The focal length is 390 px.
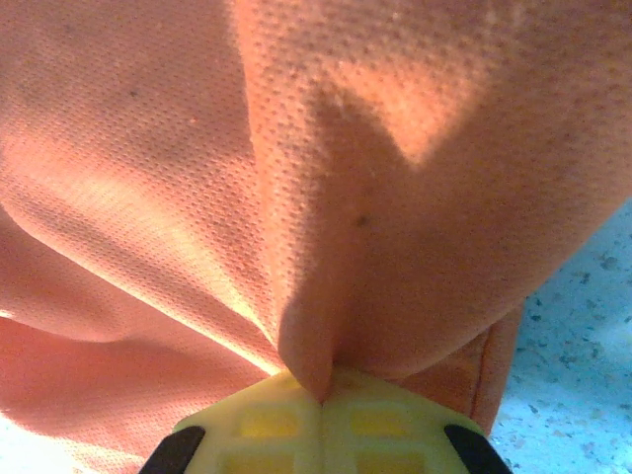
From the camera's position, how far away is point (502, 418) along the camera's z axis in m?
0.095

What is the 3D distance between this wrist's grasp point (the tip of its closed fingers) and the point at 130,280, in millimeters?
55

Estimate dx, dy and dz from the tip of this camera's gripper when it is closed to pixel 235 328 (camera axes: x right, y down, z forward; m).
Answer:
(-0.022, -0.013, 0.002)

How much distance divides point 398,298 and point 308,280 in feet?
0.063

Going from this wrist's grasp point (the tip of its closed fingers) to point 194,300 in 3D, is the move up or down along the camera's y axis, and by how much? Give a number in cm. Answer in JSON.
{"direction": "up", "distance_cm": 2.0}

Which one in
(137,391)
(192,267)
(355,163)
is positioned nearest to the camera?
(355,163)

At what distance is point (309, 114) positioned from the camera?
6.4cm

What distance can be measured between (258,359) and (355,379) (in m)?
0.030

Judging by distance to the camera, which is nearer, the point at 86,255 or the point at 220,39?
the point at 220,39

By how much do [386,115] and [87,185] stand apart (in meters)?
0.070

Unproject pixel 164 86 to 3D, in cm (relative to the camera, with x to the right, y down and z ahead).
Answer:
(-3.1, -3.1, 7.8)

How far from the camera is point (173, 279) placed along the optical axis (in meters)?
0.095

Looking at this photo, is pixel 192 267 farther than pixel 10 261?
No

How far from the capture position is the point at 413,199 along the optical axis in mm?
71

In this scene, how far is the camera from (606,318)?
80 mm

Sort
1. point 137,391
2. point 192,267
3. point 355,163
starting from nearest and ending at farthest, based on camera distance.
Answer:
point 355,163, point 192,267, point 137,391

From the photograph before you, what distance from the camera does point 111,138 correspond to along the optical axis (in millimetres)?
83

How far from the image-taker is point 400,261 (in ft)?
0.254

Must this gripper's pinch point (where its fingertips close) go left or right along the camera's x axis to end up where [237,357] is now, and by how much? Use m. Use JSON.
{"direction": "left", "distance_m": 0.024}

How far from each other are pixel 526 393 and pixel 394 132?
7.1 cm

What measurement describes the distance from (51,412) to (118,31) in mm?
117

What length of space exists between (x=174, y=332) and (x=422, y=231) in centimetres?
7.8

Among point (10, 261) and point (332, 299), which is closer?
point (332, 299)

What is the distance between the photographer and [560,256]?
71 mm

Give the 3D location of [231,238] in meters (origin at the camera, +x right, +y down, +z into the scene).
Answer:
(-0.019, -0.001, 0.084)

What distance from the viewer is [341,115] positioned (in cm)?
6.4

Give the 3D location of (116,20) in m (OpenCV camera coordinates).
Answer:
(-0.041, -0.045, 0.077)
